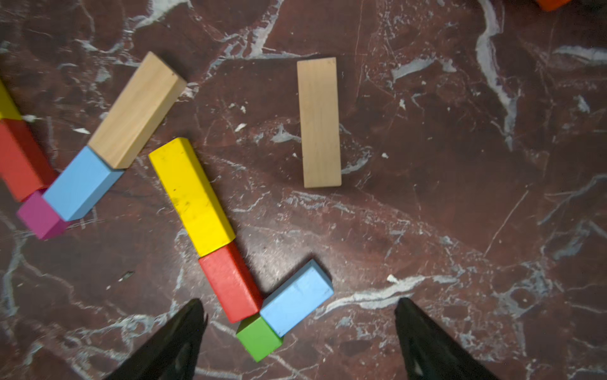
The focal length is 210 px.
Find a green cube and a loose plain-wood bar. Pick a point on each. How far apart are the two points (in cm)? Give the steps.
Green cube: at (259, 337), depth ≈ 18.5 cm
Loose plain-wood bar: at (319, 122), depth ≈ 16.5 cm
Difference in the image plane ≈ 17.5 cm
Depth difference = 18.5 - 16.5 = 2.0 cm
Straight-line distance = sqrt(difference in the image plane^2 + depth difference^2) = sqrt(17.5^2 + 2.0^2) = 17.6 cm
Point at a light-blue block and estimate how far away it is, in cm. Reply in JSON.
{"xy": [297, 297], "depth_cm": 18.0}
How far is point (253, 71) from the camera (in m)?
0.177
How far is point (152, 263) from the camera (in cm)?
20.0
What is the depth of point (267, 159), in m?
0.184
